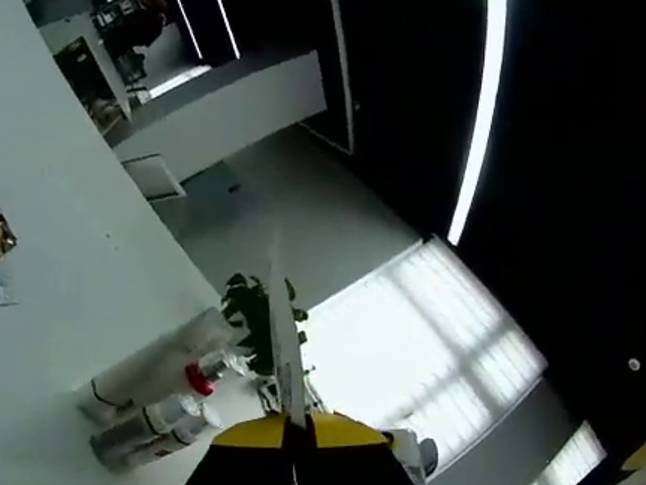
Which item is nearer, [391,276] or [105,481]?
[105,481]

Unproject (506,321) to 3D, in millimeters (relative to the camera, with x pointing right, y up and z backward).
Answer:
(1728, -683, -2534)

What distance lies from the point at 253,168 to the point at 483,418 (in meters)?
3.603

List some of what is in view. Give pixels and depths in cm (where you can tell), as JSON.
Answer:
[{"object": "thin flat packet", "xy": [281, 339]}, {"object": "white tube", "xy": [148, 370], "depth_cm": 24.1}, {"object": "potted plant", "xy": [256, 313], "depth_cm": 102.2}, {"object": "red-banded bottle", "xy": [199, 376], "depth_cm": 28.0}, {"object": "small clear bottles", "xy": [142, 437]}]

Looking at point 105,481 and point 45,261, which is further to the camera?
point 45,261

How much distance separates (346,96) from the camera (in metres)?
3.067

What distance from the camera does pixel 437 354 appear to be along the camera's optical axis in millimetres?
2458

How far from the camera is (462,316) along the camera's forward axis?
262.3 cm

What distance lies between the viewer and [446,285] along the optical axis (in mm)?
2824

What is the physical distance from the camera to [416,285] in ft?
9.356

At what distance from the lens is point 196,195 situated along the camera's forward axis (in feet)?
11.618

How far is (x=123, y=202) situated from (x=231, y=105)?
229.1 centimetres

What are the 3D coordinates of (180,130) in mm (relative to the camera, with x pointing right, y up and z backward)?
(-1289, 1060, -2591)

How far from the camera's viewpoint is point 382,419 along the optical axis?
2193 millimetres

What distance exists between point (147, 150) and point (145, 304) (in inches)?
97.84

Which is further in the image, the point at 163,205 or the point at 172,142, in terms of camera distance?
the point at 163,205

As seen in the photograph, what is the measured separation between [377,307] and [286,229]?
120.3 cm

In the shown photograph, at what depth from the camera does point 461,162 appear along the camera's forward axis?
256.4 centimetres
